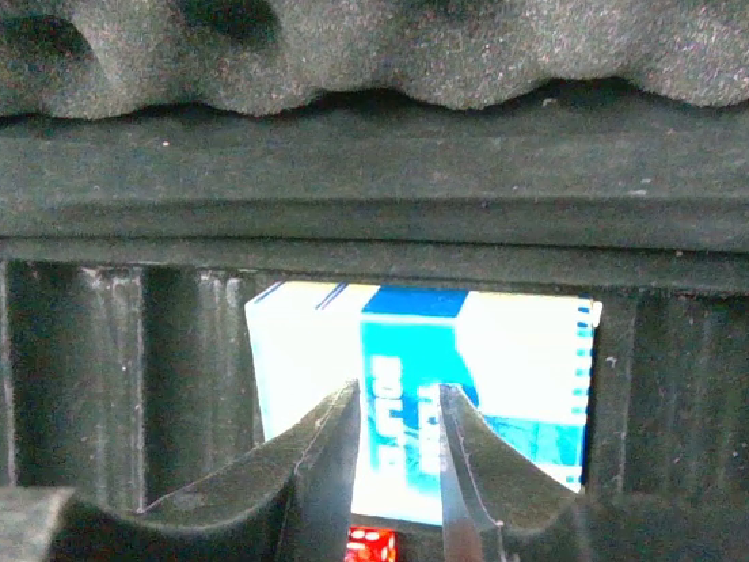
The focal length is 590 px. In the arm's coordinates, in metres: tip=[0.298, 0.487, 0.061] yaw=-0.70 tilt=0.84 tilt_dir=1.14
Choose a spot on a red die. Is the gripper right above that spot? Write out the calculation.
Red die: pixel (369, 558)
Where the gripper would land: (413, 384)
Offset right in the picture ≈ -0.018 m
Offset up in the picture ≈ -0.057 m
Picture right, in the arm's axes = (cos(yaw), sin(yaw)) = (cos(-0.70), sin(-0.70)) = (0.765, -0.644)
Picture up, in the arm's axes = (-sin(yaw), cos(yaw)) = (0.644, 0.765)
Move = offset right × picture right + offset up × picture up = -0.018 × (0.765, -0.644) + (-0.057) × (0.644, 0.765) = (-0.050, -0.032) m
Target = tip + move = (0.298, 0.487) + (-0.050, -0.032) = (0.248, 0.455) m
Distance to move = √((-0.050)² + (-0.032)²) = 0.059 m
Lined up (within 0.02 m)? 0.059 ≥ 0.02, so no
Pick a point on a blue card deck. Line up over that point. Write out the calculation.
Blue card deck: pixel (513, 364)
Where the gripper would land: (413, 384)
Offset right in the picture ≈ 0.027 m
Offset up in the picture ≈ 0.007 m
Picture right, in the arm's axes = (cos(yaw), sin(yaw)) = (cos(-0.70), sin(-0.70)) = (0.765, -0.644)
Picture up, in the arm's axes = (-sin(yaw), cos(yaw)) = (0.644, 0.765)
Move = offset right × picture right + offset up × picture up = 0.027 × (0.765, -0.644) + 0.007 × (0.644, 0.765) = (0.025, -0.012) m
Target = tip + move = (0.298, 0.487) + (0.025, -0.012) = (0.323, 0.475) m
Distance to move = √(0.025² + (-0.012)²) = 0.028 m
Lined up before moving (within 0.02 m)? 0.028 ≥ 0.02, so no
